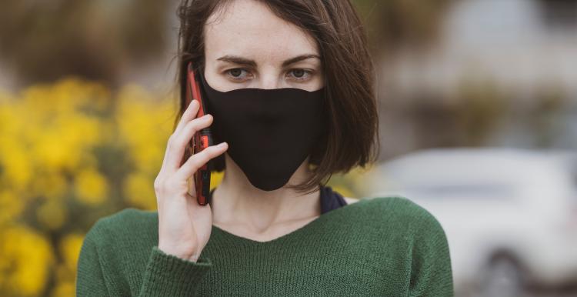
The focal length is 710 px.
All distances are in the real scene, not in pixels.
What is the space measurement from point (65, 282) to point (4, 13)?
7391 mm

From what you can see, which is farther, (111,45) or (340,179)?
(111,45)

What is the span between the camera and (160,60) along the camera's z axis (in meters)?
11.9

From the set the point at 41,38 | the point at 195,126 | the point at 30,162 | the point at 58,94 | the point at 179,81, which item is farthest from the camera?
the point at 41,38

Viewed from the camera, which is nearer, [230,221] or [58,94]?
[230,221]

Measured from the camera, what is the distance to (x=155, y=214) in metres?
2.05

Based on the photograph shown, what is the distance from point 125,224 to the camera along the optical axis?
201cm

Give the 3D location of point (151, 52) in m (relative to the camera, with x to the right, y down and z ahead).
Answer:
(-2.11, -1.48, 10.98)

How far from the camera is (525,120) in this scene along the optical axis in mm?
14406

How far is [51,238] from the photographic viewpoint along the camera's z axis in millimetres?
3369

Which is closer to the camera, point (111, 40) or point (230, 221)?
point (230, 221)

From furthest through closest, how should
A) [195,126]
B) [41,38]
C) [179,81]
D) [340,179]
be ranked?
[41,38], [340,179], [179,81], [195,126]

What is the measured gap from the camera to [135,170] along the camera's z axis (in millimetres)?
3732

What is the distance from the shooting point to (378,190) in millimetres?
4574

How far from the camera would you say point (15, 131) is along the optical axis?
145 inches

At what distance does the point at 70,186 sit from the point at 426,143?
12.8 m

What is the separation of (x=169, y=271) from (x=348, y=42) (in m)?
0.77

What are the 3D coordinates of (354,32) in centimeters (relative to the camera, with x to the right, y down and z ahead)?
(18, -32, 198)

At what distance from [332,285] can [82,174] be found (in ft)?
6.69

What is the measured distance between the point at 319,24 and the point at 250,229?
2.02ft

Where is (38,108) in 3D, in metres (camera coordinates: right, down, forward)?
(-1.65, -0.26, 4.70)

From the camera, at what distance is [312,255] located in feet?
6.32

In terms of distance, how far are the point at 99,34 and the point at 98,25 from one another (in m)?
0.13
